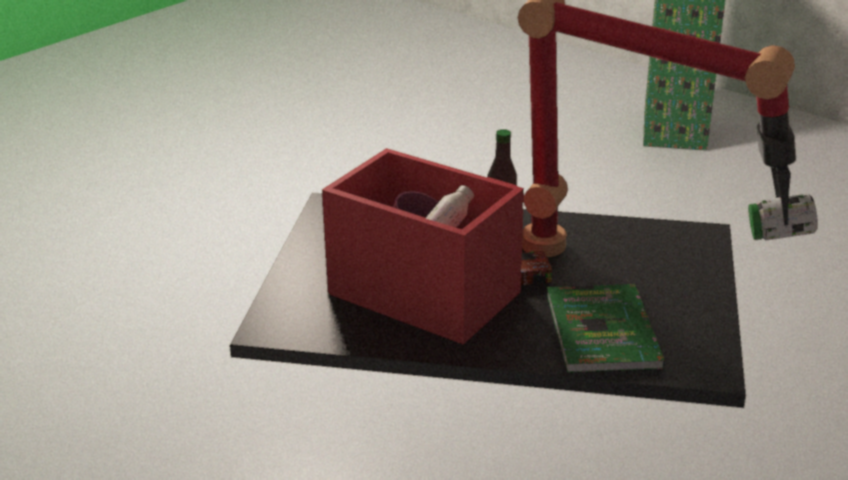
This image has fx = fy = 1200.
1. How much distance separates the camera from the book located at column 604, row 328?
about 210 centimetres
2. Tell me which of point column 607, row 315 and point column 401, row 418 is more distant from the lens.
point column 401, row 418
3. Does the jar located at column 773, row 220 sit beyond the 100 centimetres mark from the camera? (Y/N)
Y
4. At what distance from the camera does point column 313, row 93 appear?
about 462 centimetres
5. Find out if point column 809, row 165 is farther than 230 centimetres from the camera
(Y/N)
Y
6. The jar located at column 773, row 220 to the book located at column 604, row 328, how far?
about 35 centimetres
7. Is it more than 100 centimetres from the camera to point column 428, row 330? (Y/N)
Y
8. Is point column 389, row 275 less than 100 centimetres out from the lens? (Y/N)
N
